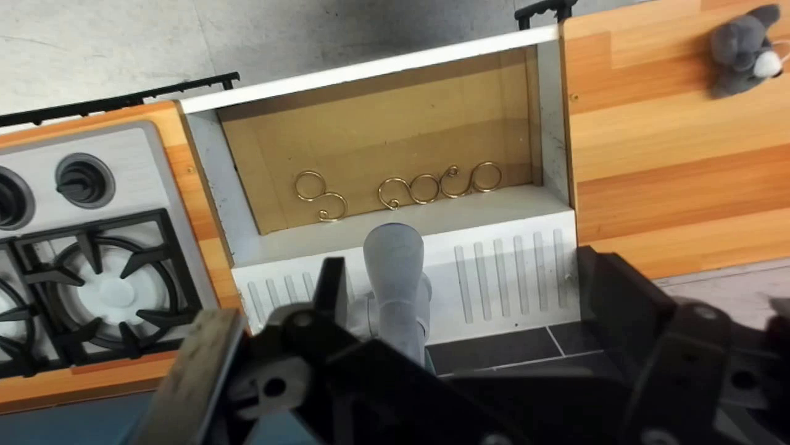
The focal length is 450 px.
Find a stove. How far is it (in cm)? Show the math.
Pixel: (105, 285)
Endpoints: (70, 136), (111, 359)
Apparent size = sqrt((111 - 70)^2 + (359 - 136)^2) = 227 px
Real size: about 23.0 cm
Depth = focal length * real size / apparent size = 450 * 23.0 / 227 = 45.6 cm
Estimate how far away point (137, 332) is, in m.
0.476
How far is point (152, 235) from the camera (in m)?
0.450
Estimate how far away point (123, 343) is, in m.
0.472
